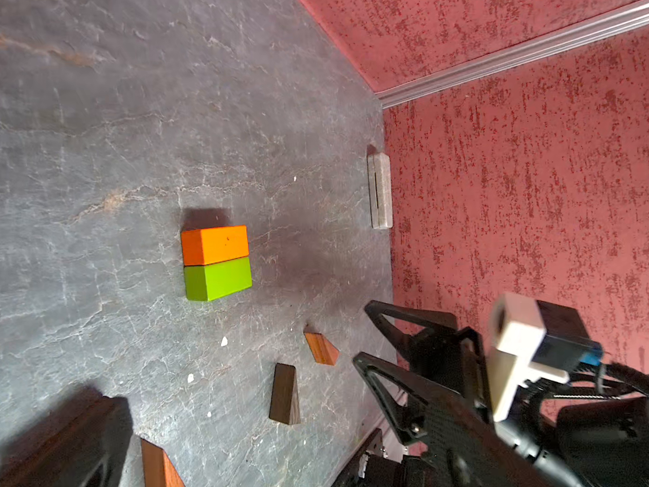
Moving straight along its axis, the tool tip reaches the level of the green block seen at (216, 279) after 17 cm.
Compared with the jaws, the green block seen at (216, 279) is off to the left.
